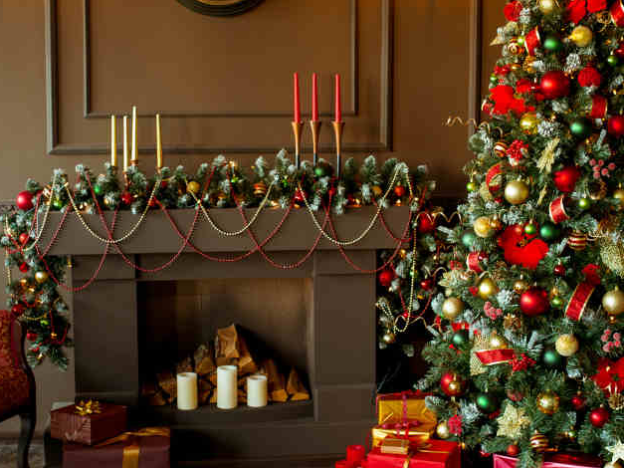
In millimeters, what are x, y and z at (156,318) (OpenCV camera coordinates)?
(-691, 374, 4488)

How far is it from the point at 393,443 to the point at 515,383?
51 cm

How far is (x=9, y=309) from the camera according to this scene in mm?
4291

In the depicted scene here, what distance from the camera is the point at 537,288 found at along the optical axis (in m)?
3.64

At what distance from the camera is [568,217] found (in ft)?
11.7

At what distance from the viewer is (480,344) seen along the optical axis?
3764mm

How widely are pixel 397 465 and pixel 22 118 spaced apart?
226 centimetres

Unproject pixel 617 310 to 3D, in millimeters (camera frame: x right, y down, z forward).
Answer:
(1074, 267, 3494)

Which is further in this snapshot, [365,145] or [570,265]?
[365,145]

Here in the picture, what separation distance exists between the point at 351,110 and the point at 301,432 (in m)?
1.46

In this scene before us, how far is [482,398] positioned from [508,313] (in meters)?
0.37

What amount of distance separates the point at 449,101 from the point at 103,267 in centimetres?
174

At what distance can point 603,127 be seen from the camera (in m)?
3.52

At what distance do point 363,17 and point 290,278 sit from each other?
1235 millimetres

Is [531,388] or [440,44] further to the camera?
[440,44]

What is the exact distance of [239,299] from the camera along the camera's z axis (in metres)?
4.54

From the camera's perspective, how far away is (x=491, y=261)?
3.73m

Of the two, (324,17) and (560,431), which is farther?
(324,17)

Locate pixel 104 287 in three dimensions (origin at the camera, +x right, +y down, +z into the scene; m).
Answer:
(-0.84, 0.22, 4.10)

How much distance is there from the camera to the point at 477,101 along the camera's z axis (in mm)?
4588

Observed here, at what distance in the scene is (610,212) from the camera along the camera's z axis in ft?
11.7
